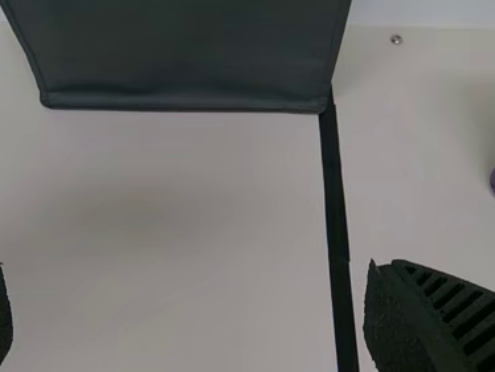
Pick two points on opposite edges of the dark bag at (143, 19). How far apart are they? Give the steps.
True size ≈ 28.8 cm
Edges: (8, 19), (346, 19)
Size in the image = 346 - 8 = 338 px
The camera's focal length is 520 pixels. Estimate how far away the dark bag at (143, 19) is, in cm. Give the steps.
Depth = focal length * true size / size in the image = 520 * 28.8 / 338 = 44.3 cm
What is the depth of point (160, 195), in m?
0.49
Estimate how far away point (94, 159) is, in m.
0.51
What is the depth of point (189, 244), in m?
0.47
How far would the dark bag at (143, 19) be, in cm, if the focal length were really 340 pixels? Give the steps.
Depth = focal length * true size / size in the image = 340 * 28.8 / 338 = 29.0 cm
